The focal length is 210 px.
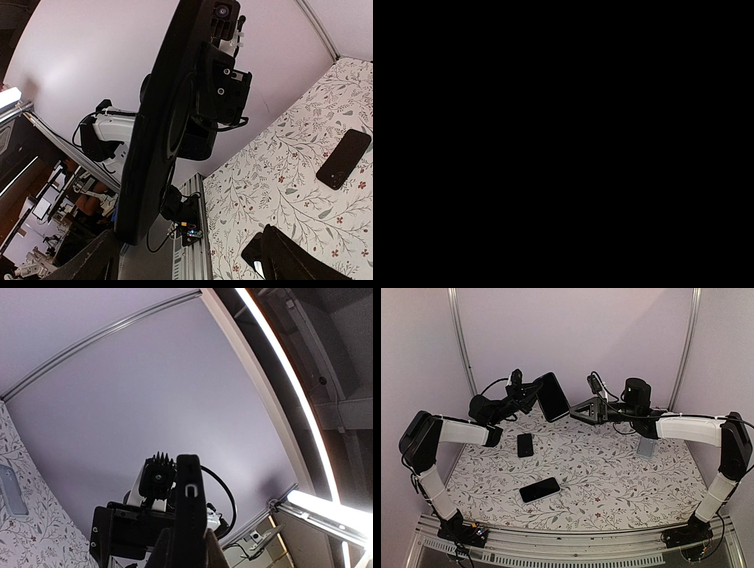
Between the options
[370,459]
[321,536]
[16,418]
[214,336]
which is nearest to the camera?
[16,418]

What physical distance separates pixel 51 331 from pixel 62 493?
0.579 metres

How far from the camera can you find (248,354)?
2.460m

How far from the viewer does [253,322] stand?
2395mm

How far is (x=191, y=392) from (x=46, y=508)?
2.202 feet

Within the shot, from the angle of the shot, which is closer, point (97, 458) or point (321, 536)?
point (97, 458)

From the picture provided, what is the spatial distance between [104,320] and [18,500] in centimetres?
66.5

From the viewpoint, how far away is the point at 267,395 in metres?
2.524

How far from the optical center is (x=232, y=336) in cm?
241.3

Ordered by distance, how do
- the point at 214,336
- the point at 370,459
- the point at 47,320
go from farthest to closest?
the point at 370,459, the point at 214,336, the point at 47,320

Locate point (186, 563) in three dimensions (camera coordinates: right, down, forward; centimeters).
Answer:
(0.0, 4.7, 6.3)

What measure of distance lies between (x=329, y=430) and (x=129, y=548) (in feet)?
9.128

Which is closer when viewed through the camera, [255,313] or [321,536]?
[255,313]

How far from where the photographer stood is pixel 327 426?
89.23 inches

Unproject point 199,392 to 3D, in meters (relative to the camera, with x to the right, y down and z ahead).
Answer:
(0.052, -0.140, 0.839)

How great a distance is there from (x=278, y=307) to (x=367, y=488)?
2691mm

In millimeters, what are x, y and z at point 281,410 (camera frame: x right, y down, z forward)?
(1232, -232, 2577)

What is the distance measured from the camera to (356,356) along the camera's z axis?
183.2 centimetres

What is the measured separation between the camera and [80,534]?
2.091 ft

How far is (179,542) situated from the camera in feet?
0.233

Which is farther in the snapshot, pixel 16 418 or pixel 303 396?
pixel 303 396

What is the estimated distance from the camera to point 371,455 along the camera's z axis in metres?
2.027

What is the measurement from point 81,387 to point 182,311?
515mm
